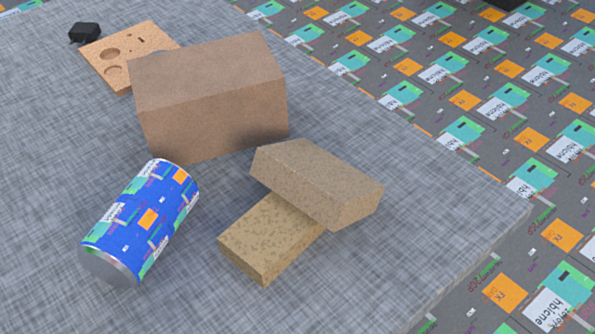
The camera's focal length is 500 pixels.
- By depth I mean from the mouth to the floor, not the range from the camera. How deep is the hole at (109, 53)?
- roughly 9 millimetres
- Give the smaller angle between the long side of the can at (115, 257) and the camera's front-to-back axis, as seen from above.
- roughly 26°
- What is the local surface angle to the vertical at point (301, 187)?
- roughly 29°
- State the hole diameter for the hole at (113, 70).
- roughly 25 millimetres
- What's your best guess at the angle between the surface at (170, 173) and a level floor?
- roughly 24°
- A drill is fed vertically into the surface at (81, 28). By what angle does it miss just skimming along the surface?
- roughly 88°
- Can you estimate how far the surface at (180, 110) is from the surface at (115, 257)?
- roughly 172 millimetres
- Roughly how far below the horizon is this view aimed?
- roughly 48°
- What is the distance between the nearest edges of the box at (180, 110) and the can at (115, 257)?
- roughly 27 millimetres
